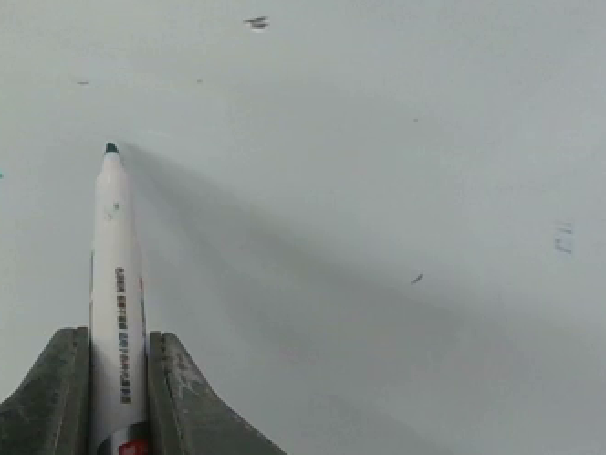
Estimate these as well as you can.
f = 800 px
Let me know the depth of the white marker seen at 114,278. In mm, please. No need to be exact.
140mm

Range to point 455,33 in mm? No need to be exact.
173mm

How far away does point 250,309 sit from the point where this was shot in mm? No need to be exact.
197mm

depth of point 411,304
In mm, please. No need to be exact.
193mm

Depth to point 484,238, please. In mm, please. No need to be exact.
187mm

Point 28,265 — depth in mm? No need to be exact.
197mm

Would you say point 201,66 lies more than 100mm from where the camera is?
yes

